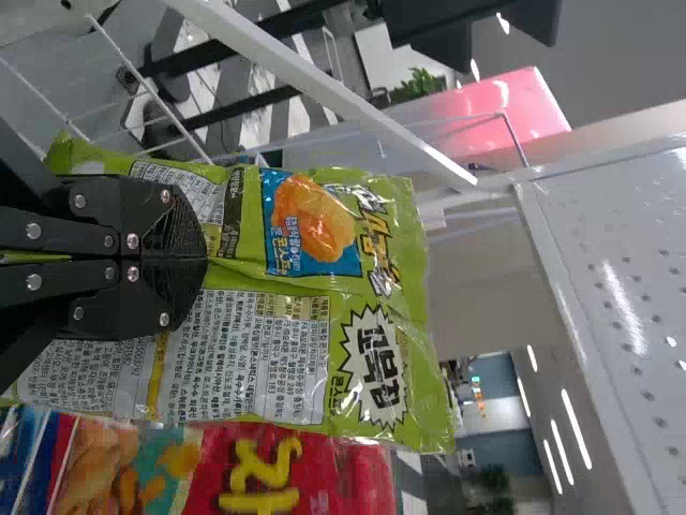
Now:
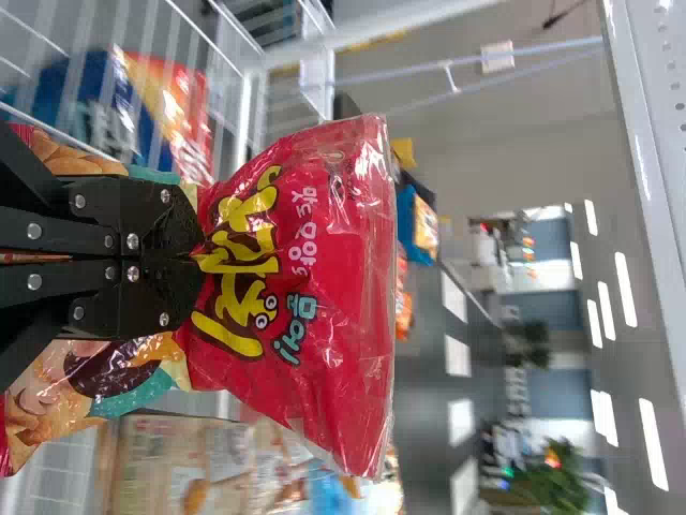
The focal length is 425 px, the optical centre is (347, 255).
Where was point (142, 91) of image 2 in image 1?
hidden
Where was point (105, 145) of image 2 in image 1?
hidden
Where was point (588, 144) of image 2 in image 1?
[521, 294]
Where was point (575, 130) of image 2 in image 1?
[507, 282]
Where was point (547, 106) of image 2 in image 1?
[479, 261]
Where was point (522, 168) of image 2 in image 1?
[463, 317]
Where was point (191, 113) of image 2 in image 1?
hidden
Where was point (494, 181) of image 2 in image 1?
[438, 329]
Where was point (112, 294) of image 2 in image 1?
on the gripper
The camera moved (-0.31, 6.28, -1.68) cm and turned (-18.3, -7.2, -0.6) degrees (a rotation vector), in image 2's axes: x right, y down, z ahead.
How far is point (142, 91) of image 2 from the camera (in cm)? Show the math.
Same point in image 1: hidden, so can't triangulate
Estimated depth ≈ 37.4 cm
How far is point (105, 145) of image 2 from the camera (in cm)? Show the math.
Same point in image 1: hidden, so can't triangulate
Estimated depth ≈ 35.8 cm
